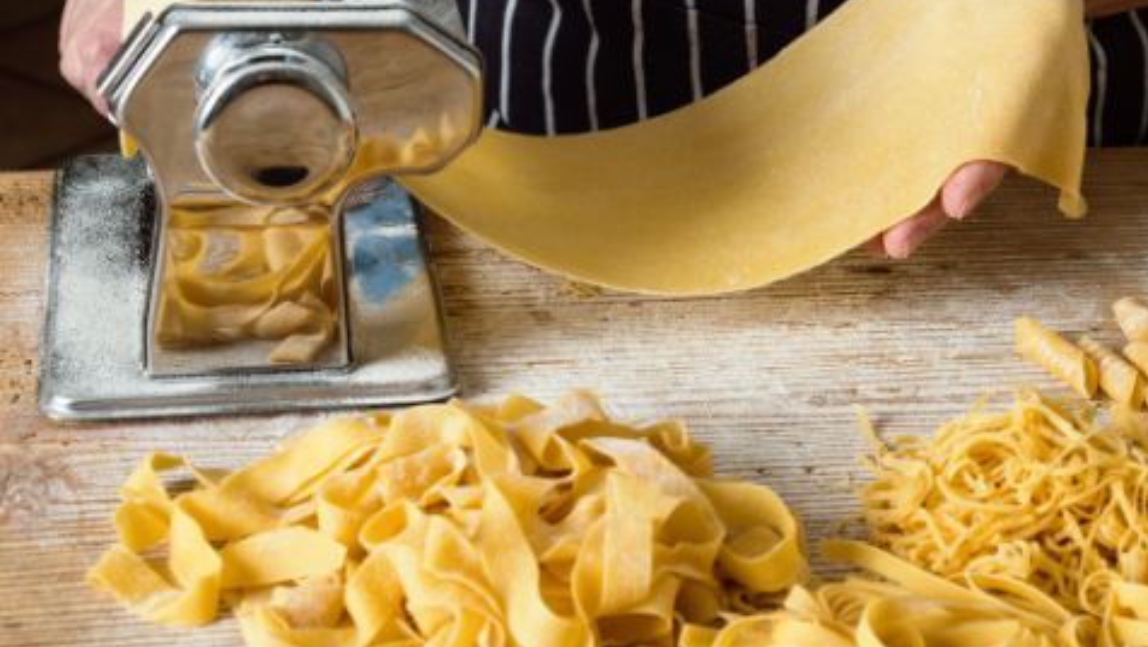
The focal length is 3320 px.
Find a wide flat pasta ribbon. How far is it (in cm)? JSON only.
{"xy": [818, 119], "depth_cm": 127.1}
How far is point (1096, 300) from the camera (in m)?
1.28
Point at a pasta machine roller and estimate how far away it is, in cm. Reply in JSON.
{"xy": [266, 165], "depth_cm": 111.3}
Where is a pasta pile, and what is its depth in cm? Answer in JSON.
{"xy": [447, 558], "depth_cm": 105.8}
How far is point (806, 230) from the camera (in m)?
1.24
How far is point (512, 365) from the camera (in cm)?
120.3
